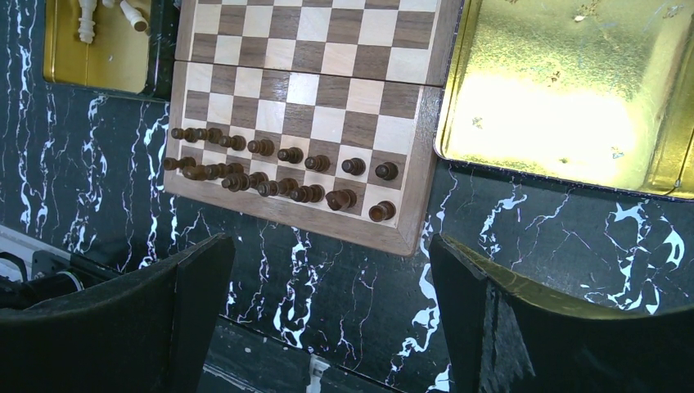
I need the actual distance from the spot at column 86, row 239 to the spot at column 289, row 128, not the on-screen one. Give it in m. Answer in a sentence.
A string stretched from the spot at column 86, row 239 to the spot at column 289, row 128 would measure 0.366 meters.

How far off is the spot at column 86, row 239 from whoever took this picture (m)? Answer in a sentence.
The spot at column 86, row 239 appears at a camera distance of 0.489 meters.

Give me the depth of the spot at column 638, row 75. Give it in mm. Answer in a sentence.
The depth of the spot at column 638, row 75 is 254 millimeters.

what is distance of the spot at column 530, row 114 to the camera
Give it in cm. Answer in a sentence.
The camera is separated from the spot at column 530, row 114 by 28.1 centimeters.

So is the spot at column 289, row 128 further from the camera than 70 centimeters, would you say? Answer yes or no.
no

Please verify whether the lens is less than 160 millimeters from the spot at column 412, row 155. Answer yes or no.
no

